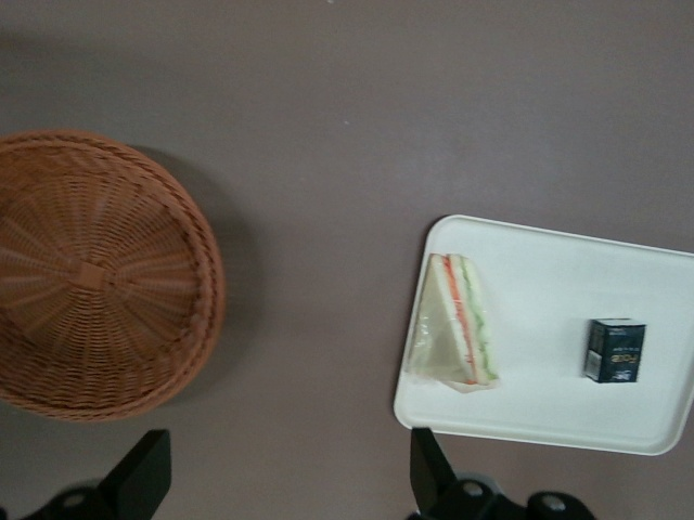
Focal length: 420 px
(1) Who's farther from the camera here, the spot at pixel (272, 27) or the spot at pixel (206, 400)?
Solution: the spot at pixel (206, 400)
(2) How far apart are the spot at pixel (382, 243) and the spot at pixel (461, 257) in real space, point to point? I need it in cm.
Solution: 9.3 cm
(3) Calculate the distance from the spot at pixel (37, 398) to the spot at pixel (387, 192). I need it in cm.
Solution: 43.0 cm
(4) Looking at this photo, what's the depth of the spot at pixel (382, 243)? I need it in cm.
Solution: 47.7 cm
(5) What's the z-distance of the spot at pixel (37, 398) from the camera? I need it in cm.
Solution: 43.7 cm
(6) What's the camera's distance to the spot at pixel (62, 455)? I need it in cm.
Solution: 50.1 cm
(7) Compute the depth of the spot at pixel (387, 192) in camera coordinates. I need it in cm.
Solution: 46.6 cm
